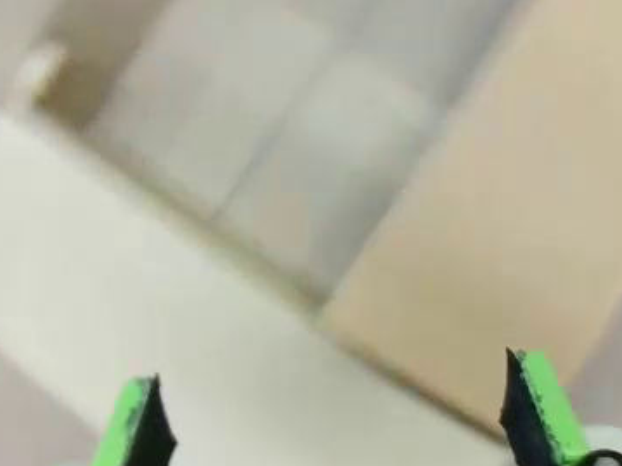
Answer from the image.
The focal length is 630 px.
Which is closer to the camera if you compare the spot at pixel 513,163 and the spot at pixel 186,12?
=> Of the spot at pixel 513,163 and the spot at pixel 186,12, the camera is closer to the spot at pixel 513,163.
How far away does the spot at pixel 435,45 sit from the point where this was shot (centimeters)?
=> The distance between the lens and the spot at pixel 435,45 is 40.4cm.
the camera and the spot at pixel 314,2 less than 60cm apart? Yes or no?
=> Yes
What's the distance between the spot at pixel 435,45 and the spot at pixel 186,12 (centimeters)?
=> The actual distance between the spot at pixel 435,45 and the spot at pixel 186,12 is close to 17.9cm.
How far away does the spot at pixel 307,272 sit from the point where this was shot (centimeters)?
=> Measured from the camera, the spot at pixel 307,272 is 41.1cm away.
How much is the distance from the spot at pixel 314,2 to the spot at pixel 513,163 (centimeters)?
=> The segment joining the spot at pixel 314,2 and the spot at pixel 513,163 has a length of 21.1cm.
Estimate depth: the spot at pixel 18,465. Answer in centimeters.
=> The depth of the spot at pixel 18,465 is 44.0cm.
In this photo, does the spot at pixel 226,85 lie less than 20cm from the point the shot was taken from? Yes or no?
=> No
